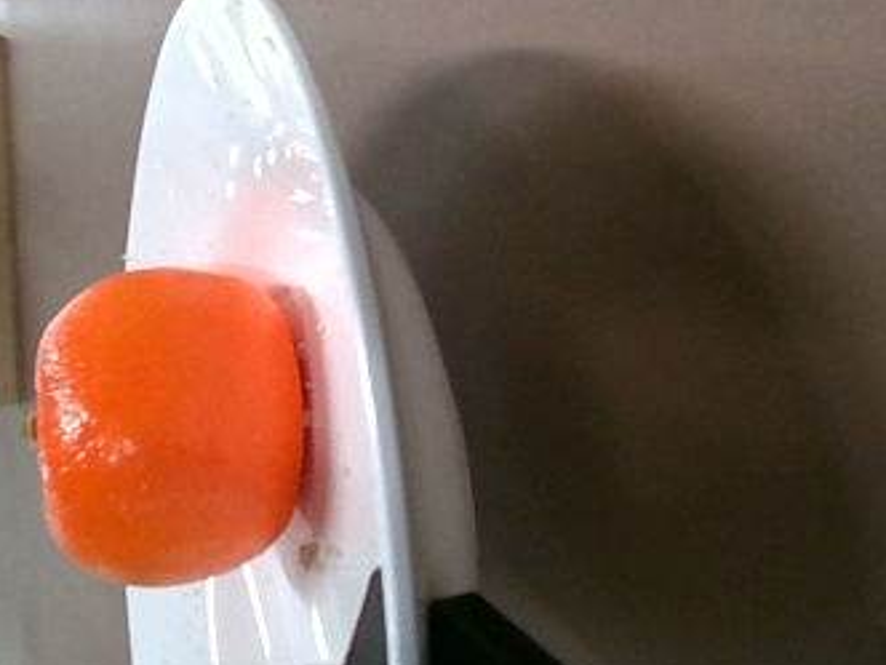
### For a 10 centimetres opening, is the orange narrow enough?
yes

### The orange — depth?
Estimated at 20.1 centimetres.

